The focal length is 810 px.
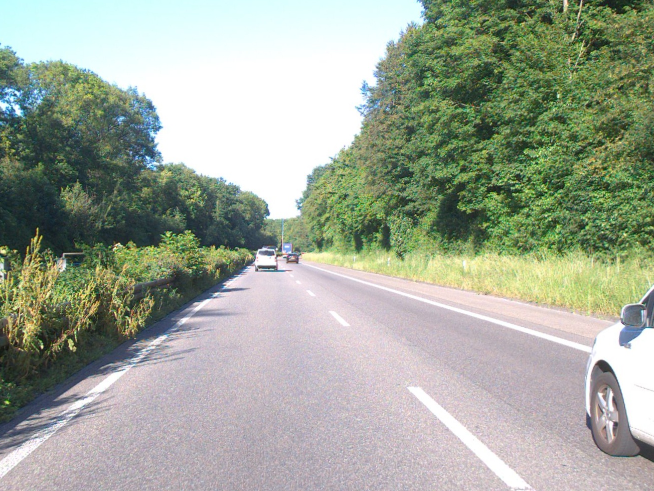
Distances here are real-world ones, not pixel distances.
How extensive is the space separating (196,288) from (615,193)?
50.4 feet

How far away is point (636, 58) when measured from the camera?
3045cm

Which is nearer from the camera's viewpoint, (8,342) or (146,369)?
(8,342)

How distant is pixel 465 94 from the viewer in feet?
150

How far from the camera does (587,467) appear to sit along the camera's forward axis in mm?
6096

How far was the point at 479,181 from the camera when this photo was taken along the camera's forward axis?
4344cm

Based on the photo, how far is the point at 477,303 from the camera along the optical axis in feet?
88.6

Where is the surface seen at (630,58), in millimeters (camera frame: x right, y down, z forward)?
(11256, -6608, 30674)

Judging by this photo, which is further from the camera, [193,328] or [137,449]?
[193,328]

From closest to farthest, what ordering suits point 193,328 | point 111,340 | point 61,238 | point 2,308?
point 2,308
point 111,340
point 193,328
point 61,238

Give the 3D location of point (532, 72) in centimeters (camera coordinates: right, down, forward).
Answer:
(898, -724, 3594)

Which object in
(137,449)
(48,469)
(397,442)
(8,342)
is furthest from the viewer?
(8,342)

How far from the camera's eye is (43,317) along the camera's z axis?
31.2ft

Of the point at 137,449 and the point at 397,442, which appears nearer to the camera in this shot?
the point at 137,449

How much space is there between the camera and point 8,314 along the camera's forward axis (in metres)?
8.81

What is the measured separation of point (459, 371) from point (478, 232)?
36876mm

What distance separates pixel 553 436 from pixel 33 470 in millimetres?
4346

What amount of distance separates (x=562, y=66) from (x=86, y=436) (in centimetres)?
3784

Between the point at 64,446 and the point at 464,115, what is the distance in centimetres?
3794

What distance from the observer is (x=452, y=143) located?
4198 cm

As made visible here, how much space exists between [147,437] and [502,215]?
36.2 metres

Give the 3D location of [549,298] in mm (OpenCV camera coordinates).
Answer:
(6684, 1507, 24672)

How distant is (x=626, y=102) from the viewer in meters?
29.1
